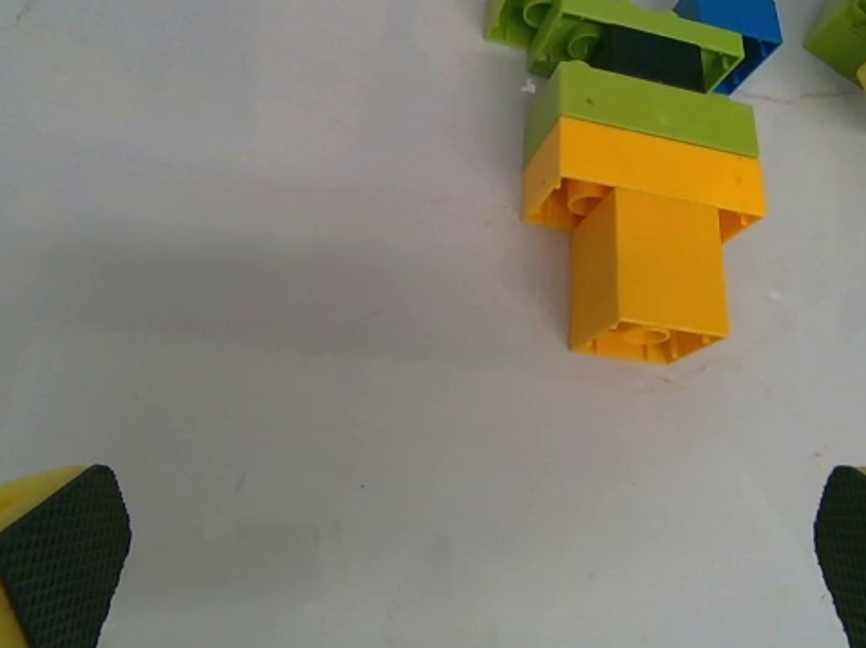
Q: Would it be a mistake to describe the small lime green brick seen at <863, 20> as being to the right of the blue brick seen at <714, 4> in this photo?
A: No
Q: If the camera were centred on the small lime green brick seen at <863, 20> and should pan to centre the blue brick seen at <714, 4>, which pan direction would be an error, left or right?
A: Right
